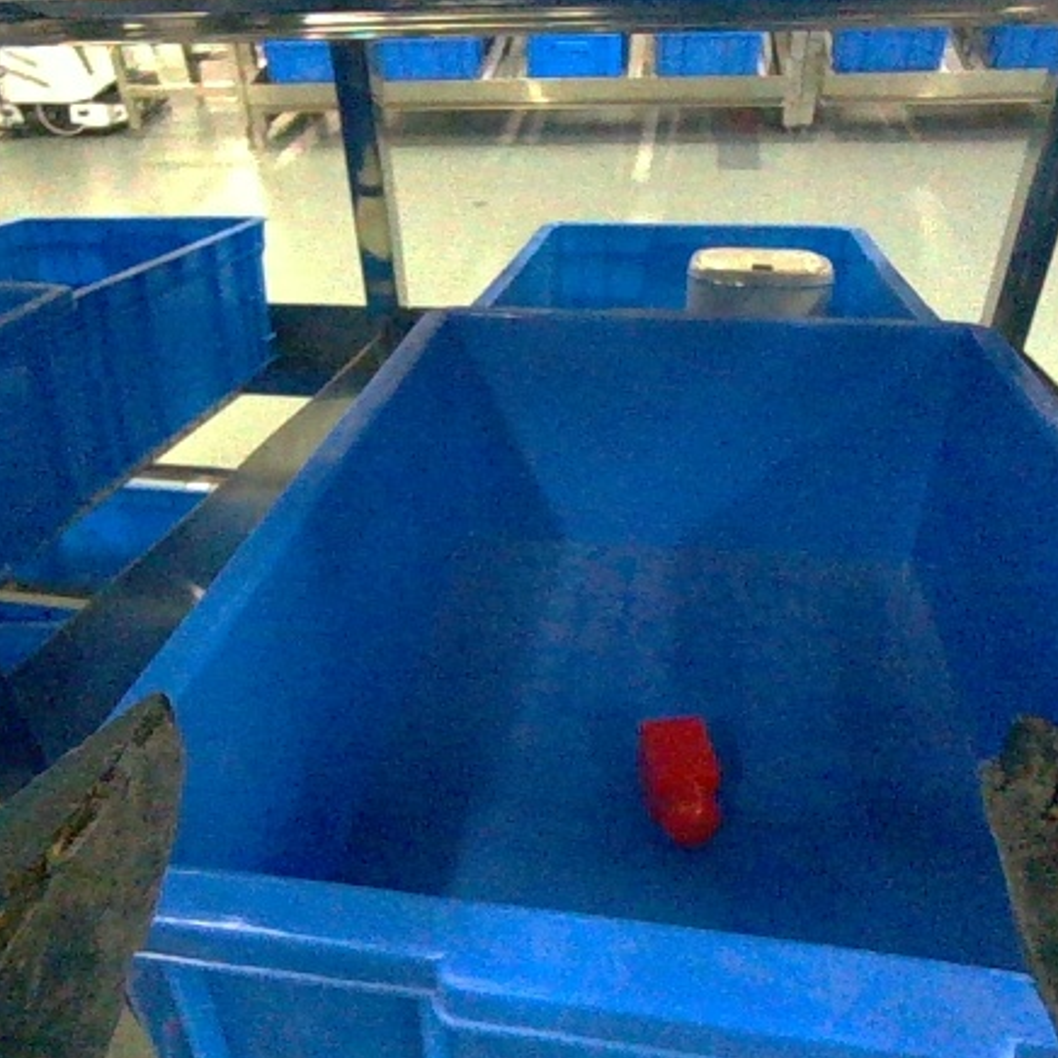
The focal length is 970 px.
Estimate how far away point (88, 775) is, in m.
0.083
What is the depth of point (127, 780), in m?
0.084
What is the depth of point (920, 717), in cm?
53.7
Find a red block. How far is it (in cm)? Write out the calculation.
Position in the image: (683, 777)
Edge pixels: (677, 716), (683, 844)
Span in the image = √((683 - 677)² + (844 - 716)²) = 128 px
Real span ≈ 6.1 cm
Depth = focal length × real span / span in the image = 970 × 6.1 / 128 = 46.2 cm
